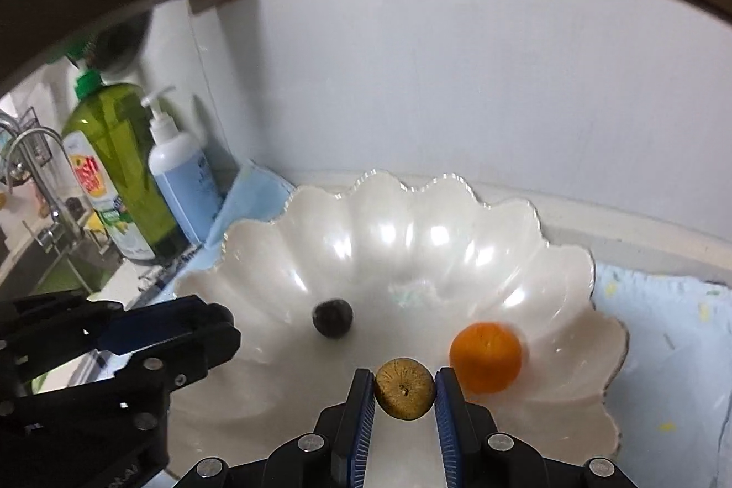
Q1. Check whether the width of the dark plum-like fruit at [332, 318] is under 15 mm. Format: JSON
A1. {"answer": false}

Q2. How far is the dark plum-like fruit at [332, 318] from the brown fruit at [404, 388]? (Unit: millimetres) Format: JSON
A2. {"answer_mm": 129}

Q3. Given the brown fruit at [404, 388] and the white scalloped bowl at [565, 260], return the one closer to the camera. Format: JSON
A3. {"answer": "brown fruit"}

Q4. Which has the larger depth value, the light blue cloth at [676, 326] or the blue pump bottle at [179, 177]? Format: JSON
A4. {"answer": "blue pump bottle"}

